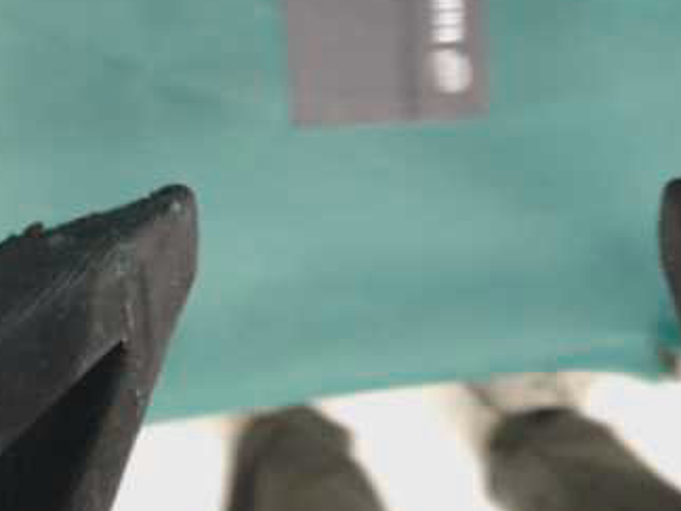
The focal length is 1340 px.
1. Range to point (70, 85) (millimetres)? Just the number.
438
2. What's the distance to point (192, 398) from the camera position (millimetres)? Just the number.
499
3. What is the distance between the camera and point (112, 186) (millimetres)? Just the number.
457
4. Which is at less depth: point (343, 469) or point (162, 179)?
point (162, 179)
5. how far is it point (604, 417) to point (192, 398)
[millimetres] Just the number.
881
6. Let me know the depth of point (604, 417). [millimetres] Just the number.
1316
7. If you measured straight from point (343, 469) to point (162, 179) with a ruler, what would you get (millimetres)? Just the number.
759
8. camera to point (368, 356) distance pls
[millimetres] Just the number.
497
